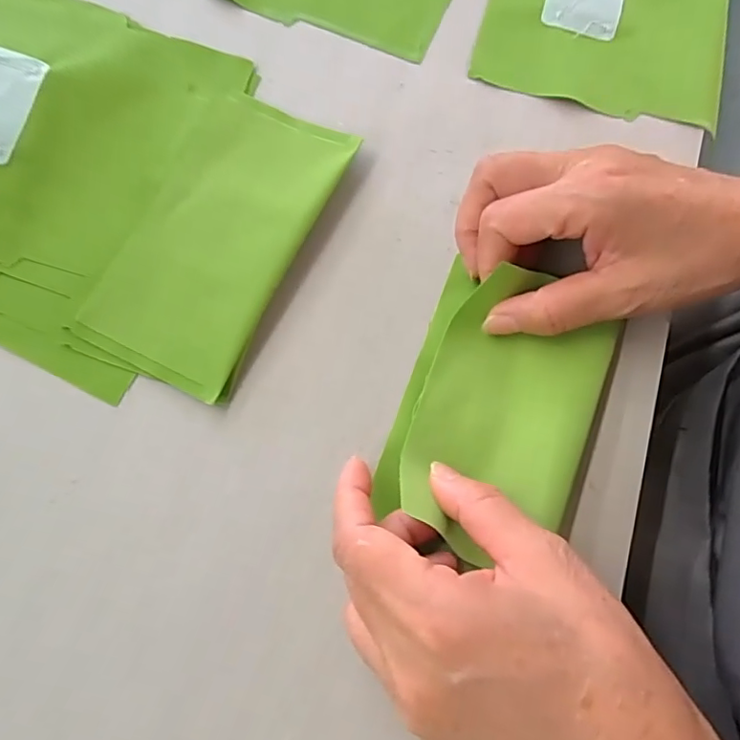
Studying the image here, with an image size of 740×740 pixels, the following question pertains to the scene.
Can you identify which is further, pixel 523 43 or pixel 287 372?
pixel 523 43

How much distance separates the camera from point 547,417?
0.253 meters

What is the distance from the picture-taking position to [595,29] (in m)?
0.306

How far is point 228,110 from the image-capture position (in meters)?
0.290

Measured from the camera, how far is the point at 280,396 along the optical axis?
25.7cm

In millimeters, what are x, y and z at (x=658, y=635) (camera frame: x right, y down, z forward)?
(144, 132, 273)

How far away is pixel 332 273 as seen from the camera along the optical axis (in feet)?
0.903

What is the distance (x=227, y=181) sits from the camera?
279 mm

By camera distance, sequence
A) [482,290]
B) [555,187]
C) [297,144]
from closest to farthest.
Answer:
1. [555,187]
2. [482,290]
3. [297,144]

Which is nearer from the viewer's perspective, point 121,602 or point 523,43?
point 121,602

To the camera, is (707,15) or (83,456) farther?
(707,15)

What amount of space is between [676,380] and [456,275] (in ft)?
0.688

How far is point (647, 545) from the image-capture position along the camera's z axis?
297mm

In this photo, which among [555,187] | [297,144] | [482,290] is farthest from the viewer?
[297,144]

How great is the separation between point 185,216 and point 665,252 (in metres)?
0.218

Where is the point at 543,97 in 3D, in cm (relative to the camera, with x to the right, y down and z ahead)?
(9.4, -14.7, 29.6)

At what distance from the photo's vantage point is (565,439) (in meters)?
0.248

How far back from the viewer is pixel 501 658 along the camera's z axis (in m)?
0.169

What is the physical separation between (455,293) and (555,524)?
0.381 ft

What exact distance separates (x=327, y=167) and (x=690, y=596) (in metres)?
0.279

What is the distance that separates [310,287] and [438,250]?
0.068 m

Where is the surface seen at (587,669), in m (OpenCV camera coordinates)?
(0.067, 0.092, 0.169)
